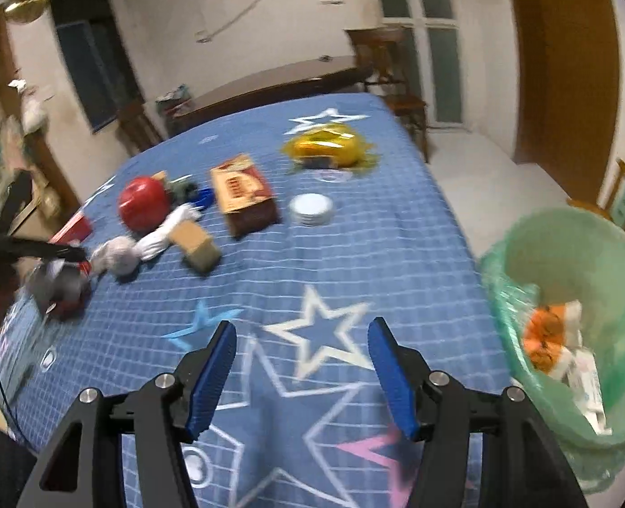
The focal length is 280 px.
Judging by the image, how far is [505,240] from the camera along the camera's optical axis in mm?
190

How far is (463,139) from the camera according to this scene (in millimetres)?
1797

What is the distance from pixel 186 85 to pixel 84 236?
6.967ft

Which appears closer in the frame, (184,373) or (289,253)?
(184,373)

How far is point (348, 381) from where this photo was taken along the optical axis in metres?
0.139

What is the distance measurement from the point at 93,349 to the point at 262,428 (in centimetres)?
19.1

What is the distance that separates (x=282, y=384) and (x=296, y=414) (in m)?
0.021

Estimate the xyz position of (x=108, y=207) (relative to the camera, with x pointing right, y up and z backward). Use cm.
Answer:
(-40.3, 9.6, -43.7)

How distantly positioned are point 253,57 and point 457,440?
7.610 ft

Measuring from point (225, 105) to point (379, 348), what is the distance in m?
1.111

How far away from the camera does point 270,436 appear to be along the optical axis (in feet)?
0.405

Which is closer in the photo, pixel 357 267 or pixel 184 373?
pixel 184 373

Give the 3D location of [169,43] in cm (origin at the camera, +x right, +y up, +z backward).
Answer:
(-115.9, 176.9, -156.9)

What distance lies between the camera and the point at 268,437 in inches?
4.86

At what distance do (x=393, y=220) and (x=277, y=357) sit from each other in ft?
0.473

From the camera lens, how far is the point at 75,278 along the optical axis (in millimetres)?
232

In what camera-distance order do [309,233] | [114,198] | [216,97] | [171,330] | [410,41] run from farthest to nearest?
[410,41]
[216,97]
[114,198]
[309,233]
[171,330]

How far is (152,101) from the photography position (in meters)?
1.827

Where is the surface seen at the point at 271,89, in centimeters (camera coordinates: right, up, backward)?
(-14.8, 61.1, -89.5)

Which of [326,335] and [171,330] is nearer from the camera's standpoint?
[326,335]

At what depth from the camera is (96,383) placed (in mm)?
161

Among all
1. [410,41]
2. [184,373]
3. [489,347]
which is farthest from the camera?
[410,41]

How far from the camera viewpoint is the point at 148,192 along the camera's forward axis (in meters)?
0.278
